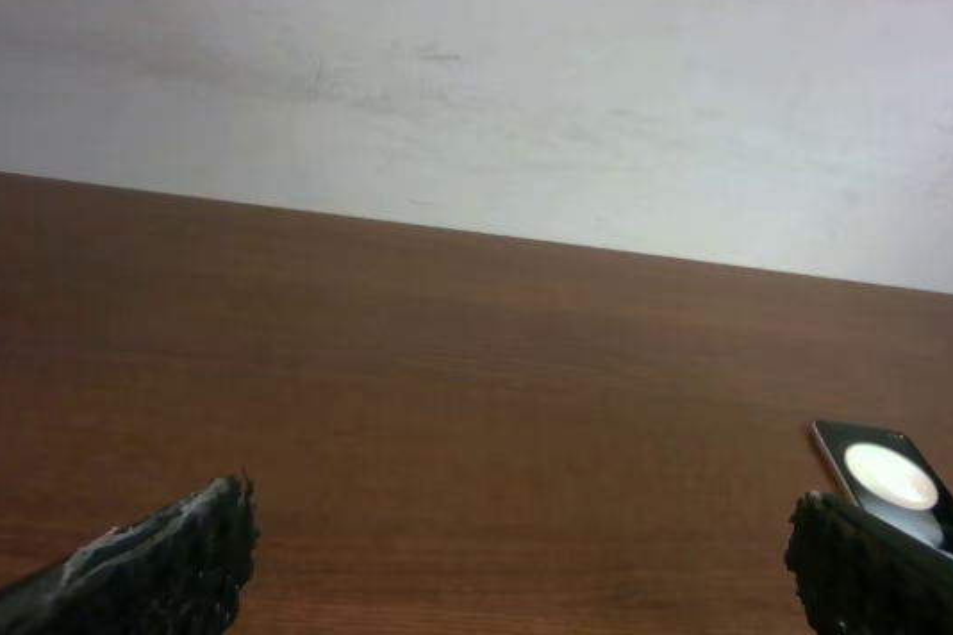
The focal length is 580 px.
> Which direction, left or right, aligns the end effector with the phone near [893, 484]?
My answer: right.
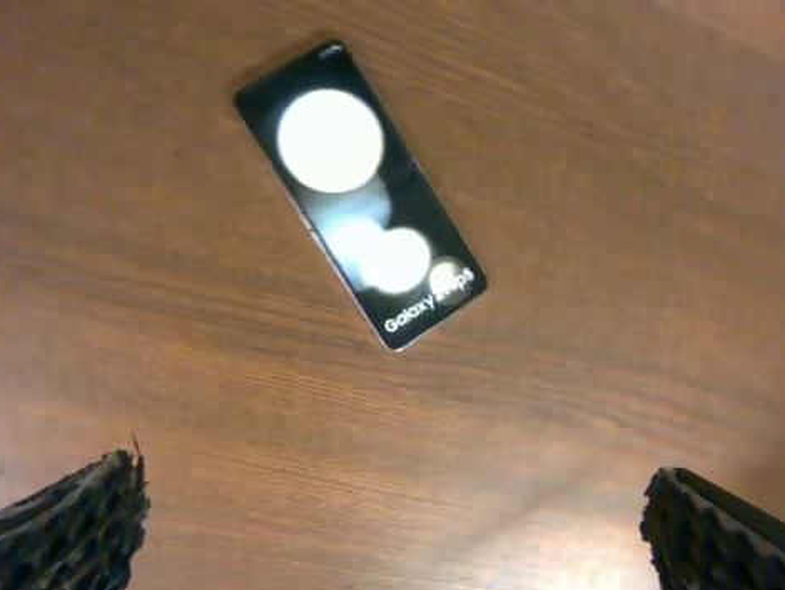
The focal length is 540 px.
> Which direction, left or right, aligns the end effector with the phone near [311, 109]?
My answer: left.
